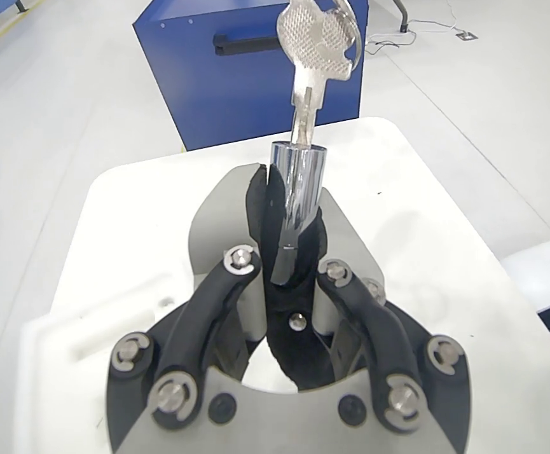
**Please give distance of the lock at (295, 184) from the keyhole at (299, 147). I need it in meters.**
0.013

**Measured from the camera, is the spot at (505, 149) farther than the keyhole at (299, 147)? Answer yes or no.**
Yes

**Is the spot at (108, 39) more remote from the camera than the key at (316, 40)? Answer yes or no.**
Yes

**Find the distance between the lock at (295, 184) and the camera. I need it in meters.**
0.103

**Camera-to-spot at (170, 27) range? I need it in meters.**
0.499

